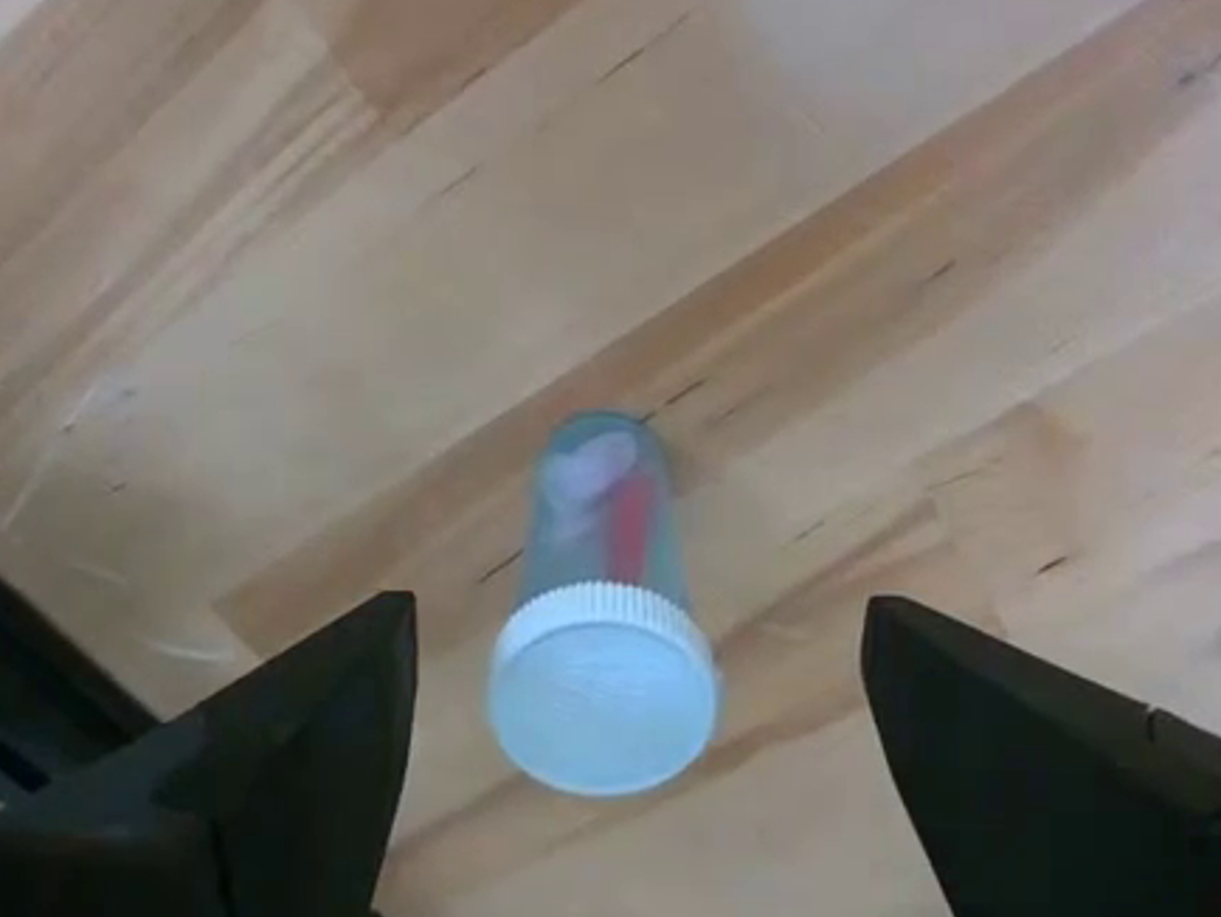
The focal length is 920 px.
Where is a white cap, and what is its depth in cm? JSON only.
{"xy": [600, 701], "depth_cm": 9.9}
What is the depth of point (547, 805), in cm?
19.6
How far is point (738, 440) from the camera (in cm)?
15.4
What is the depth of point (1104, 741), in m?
0.069
